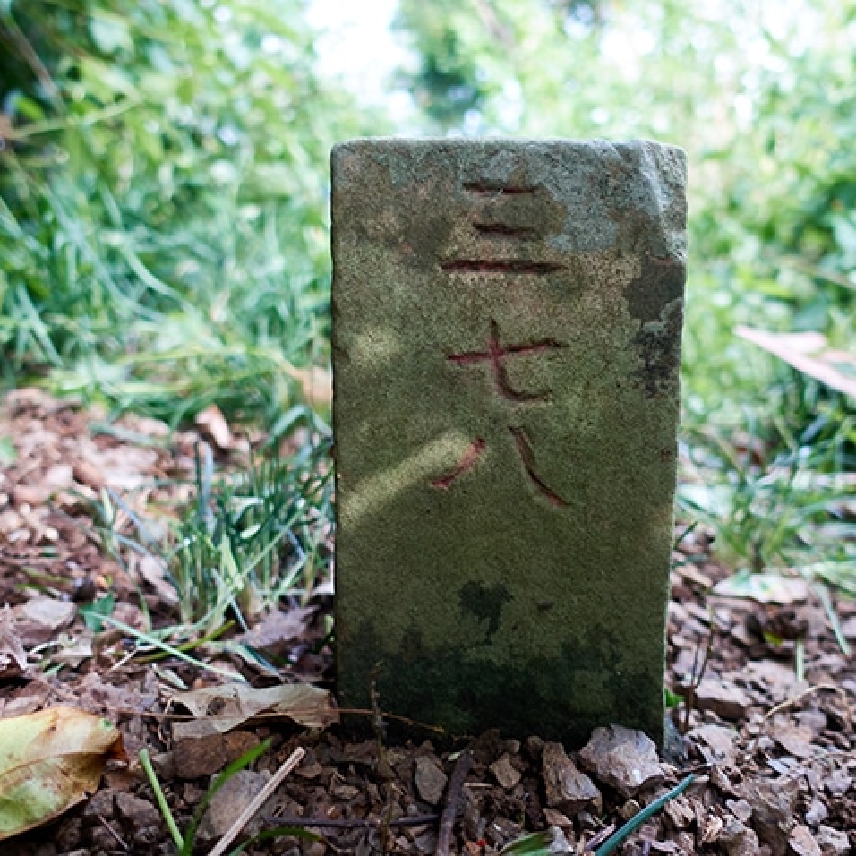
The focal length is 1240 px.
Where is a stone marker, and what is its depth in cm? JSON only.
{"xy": [505, 430], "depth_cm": 50.2}
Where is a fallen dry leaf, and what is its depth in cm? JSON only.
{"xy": [253, 704], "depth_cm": 52.5}
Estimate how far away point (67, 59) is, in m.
1.074
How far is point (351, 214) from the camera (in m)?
0.482
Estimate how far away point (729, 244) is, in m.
1.308
